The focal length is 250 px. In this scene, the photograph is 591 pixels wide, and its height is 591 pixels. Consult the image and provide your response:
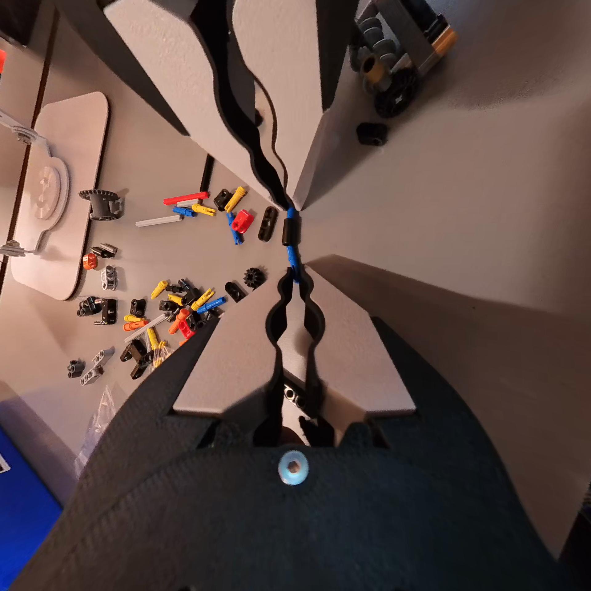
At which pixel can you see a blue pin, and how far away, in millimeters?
(292, 259), 152 millimeters

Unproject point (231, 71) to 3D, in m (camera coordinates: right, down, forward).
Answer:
(-0.029, -0.101, 0.111)

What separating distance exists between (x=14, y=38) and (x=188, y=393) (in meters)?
0.601

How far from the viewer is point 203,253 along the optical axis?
19.0cm

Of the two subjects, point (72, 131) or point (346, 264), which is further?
point (72, 131)

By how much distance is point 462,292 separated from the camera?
118 millimetres

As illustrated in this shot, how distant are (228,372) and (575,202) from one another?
0.152m

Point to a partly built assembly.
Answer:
(393, 64)

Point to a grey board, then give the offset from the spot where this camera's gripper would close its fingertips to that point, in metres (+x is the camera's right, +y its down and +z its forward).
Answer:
(64,191), offset (-0.253, -0.098, 0.120)

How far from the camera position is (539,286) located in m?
0.106

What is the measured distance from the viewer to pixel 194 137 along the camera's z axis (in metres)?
0.108

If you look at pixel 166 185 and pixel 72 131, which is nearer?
pixel 166 185

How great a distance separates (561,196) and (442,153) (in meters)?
0.052

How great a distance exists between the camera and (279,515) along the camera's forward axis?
43 mm

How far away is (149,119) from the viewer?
0.749 ft

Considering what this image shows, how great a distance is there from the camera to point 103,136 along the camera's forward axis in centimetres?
25.9

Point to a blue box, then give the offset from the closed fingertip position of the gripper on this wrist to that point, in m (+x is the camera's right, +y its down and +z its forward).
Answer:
[19, 511], offset (-0.259, 0.218, 0.080)

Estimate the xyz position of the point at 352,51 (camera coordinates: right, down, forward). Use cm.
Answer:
(2.9, -12.3, 12.5)

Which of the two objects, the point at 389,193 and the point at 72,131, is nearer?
the point at 389,193

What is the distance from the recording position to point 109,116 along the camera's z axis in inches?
10.13

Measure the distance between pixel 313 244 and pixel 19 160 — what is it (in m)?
0.469
